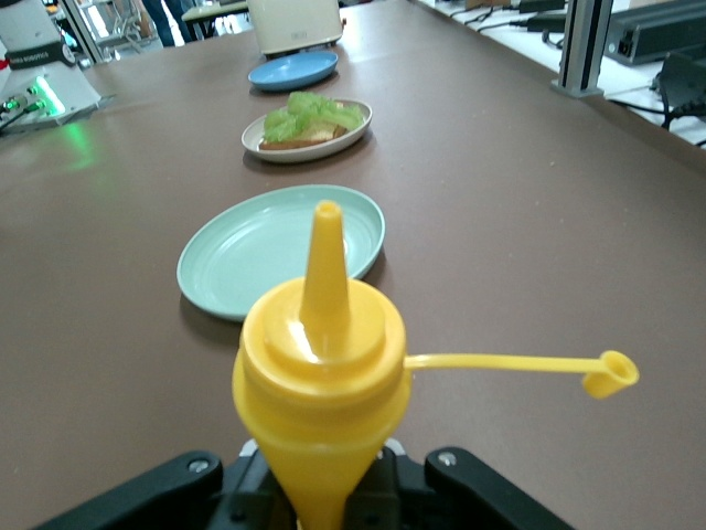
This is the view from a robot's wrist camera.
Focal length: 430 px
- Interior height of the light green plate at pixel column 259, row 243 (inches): 0.9 inches
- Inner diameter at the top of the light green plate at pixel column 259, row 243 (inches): 7.2 inches
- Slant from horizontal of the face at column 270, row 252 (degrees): 1°
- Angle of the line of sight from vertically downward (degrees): 52°
